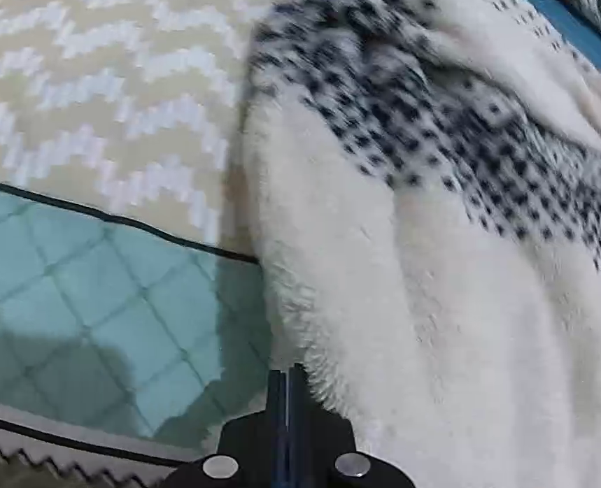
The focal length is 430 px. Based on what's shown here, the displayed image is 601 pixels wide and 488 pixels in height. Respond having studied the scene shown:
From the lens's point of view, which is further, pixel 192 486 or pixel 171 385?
pixel 171 385

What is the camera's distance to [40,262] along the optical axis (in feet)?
0.424

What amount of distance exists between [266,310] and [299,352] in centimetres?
2.8

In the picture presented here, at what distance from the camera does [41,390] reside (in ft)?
0.376

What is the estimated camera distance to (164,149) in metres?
0.167

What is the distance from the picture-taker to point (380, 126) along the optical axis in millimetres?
214

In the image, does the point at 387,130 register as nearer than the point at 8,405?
No

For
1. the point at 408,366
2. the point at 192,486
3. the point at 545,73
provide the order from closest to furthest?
the point at 192,486 < the point at 408,366 < the point at 545,73

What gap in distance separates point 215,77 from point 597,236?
285 millimetres

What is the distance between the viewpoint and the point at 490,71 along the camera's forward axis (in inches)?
9.58

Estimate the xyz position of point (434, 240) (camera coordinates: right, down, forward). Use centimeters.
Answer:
(6.1, -0.2, 19.2)

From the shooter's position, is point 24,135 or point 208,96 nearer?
point 24,135

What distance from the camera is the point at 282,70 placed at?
200 mm

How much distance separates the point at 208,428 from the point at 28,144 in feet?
0.417

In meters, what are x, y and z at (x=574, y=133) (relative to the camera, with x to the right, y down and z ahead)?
(0.228, -0.096, 0.299)

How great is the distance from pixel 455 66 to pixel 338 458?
23.9cm

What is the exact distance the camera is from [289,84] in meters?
0.199

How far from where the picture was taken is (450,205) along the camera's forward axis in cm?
19.8

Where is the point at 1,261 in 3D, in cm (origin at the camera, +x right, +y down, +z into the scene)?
(-10.2, 0.4, 12.2)

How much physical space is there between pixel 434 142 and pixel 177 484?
188 millimetres

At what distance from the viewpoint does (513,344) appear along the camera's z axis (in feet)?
0.632

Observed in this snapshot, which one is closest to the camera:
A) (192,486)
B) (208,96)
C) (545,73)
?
(192,486)

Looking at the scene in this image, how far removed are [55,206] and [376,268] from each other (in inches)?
5.01
